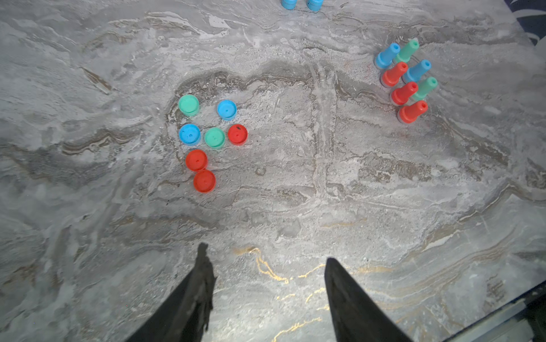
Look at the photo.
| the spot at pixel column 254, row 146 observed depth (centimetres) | 26 |
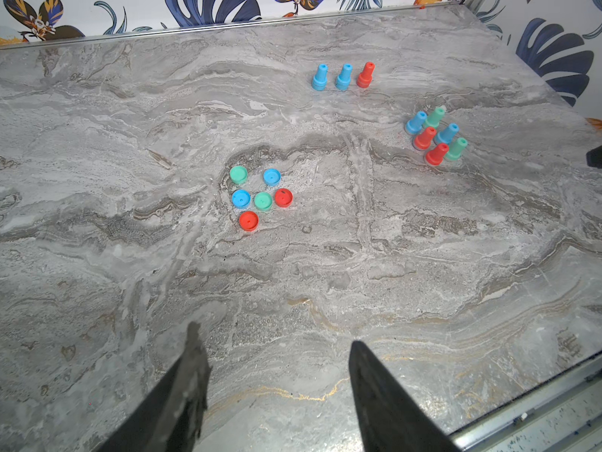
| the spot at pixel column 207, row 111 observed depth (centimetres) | 41 |
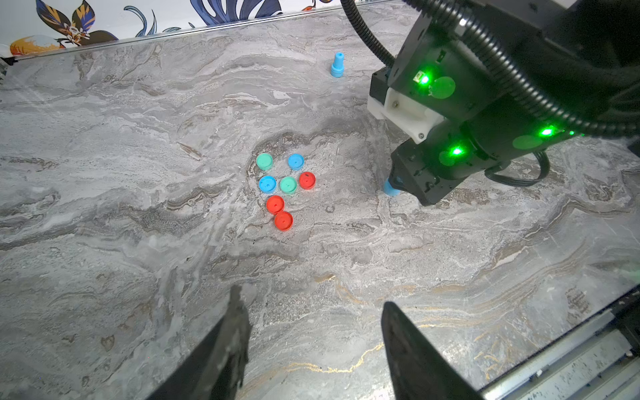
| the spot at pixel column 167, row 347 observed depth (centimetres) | 25 |
